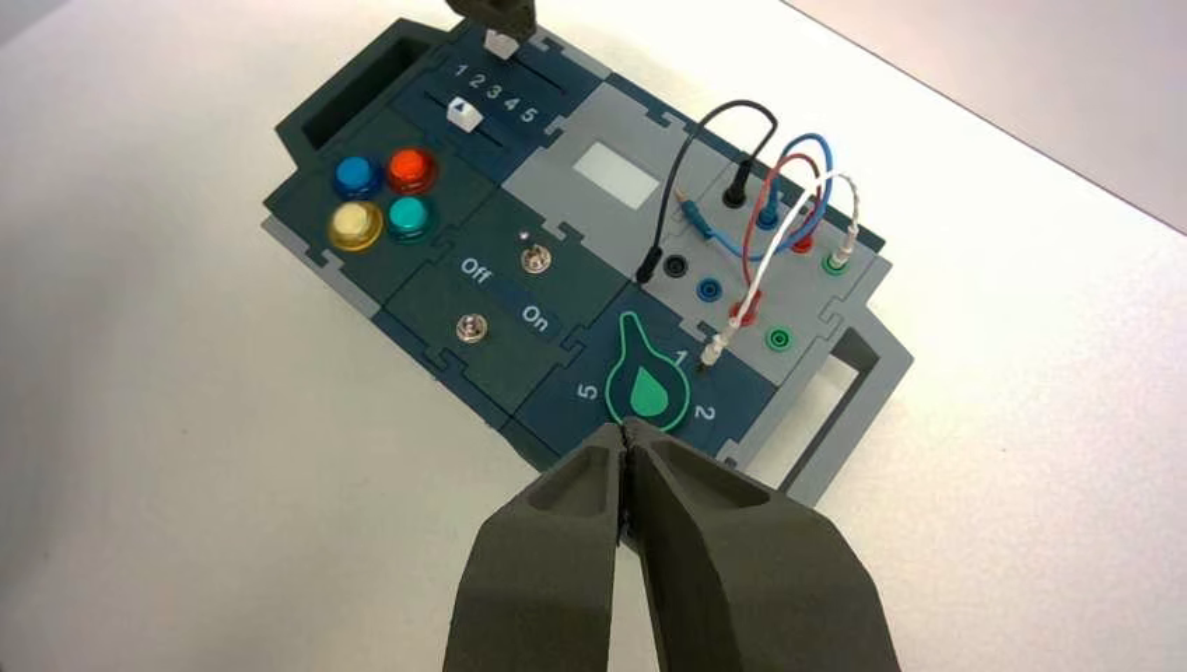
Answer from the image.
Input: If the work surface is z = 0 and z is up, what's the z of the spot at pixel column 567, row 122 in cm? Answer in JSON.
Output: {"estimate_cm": 9}
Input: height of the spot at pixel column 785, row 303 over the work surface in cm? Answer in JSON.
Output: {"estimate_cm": 9}
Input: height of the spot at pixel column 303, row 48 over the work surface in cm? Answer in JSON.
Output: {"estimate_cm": 0}
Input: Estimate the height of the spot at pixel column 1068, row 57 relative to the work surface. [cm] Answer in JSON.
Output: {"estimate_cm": 6}
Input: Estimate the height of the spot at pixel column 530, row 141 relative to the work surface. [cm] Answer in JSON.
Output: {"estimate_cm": 9}
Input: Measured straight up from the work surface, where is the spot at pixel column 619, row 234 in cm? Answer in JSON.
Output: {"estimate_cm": 9}
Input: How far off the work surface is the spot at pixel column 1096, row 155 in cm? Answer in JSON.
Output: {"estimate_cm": 2}
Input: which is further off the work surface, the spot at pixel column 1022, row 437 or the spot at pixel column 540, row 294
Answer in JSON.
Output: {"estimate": "spot at pixel column 540, row 294"}
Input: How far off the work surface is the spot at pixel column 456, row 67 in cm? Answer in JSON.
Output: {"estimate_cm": 9}
